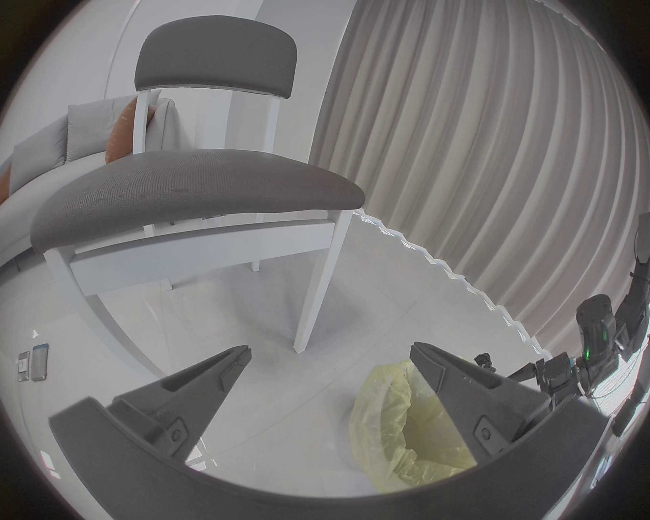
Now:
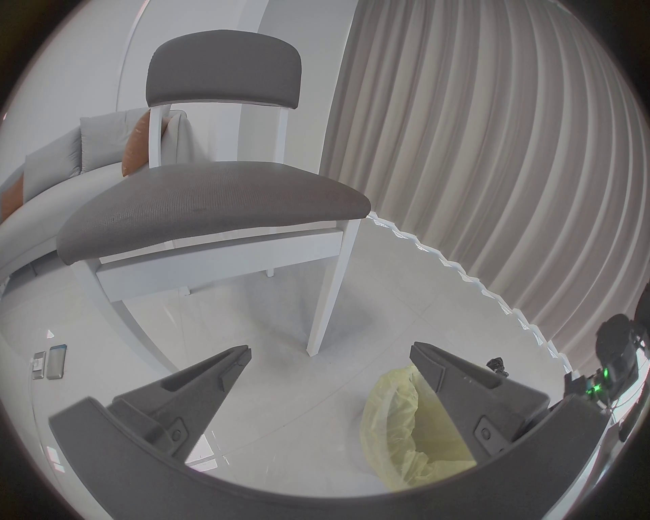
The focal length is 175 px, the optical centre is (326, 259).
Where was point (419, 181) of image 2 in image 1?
[407, 179]
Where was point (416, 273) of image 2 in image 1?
[403, 269]
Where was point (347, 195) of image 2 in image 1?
[341, 184]
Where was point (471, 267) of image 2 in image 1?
[456, 265]
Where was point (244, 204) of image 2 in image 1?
[231, 186]
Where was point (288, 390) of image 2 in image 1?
[276, 389]
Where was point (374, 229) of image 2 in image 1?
[361, 225]
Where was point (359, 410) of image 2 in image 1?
[349, 407]
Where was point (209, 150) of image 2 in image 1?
[196, 140]
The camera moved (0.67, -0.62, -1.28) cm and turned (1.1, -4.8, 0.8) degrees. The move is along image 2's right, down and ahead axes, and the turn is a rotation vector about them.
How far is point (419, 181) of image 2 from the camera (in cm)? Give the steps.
Same point in image 1: (407, 179)
Lens distortion: too large to triangulate
Depth ≈ 113.2 cm
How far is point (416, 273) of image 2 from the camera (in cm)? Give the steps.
Same point in image 1: (403, 269)
Lens distortion: too large to triangulate
Depth ≈ 94.4 cm
